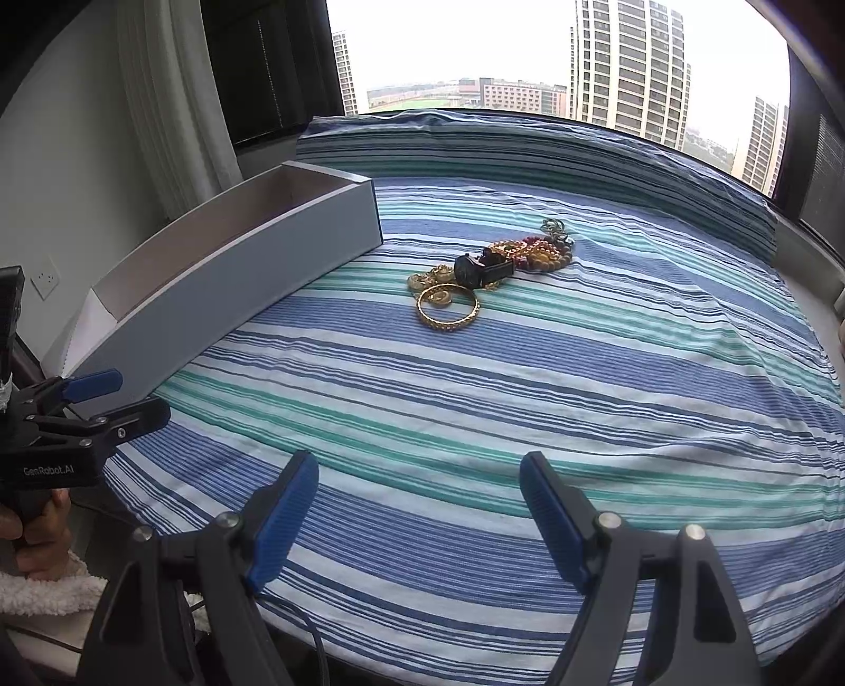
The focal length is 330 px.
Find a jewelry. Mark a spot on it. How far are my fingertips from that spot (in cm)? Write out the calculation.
Where the fingertips would meet: pixel (420, 453), depth ≈ 12.9 cm
Jewelry: pixel (432, 322), depth ≈ 32.2 cm
Forward = object depth - fingertip depth = 32.2 - 12.9 = 19.3 cm
Right of the fingertips ≈ 1.3 cm
Down from the fingertips ≈ -7.7 cm
Straight-line distance = √(forward² + right² + down²) = √(19.3² + 1.3² + (-7.7)²) = 20.8 cm
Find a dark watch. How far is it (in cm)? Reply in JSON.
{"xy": [473, 272], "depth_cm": 33.4}
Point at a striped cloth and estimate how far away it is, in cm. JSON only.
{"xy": [494, 146], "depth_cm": 53.6}
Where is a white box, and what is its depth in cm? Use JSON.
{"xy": [289, 225], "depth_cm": 32.7}
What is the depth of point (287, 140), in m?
0.672
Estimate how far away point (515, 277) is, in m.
0.364
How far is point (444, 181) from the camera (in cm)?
58.3
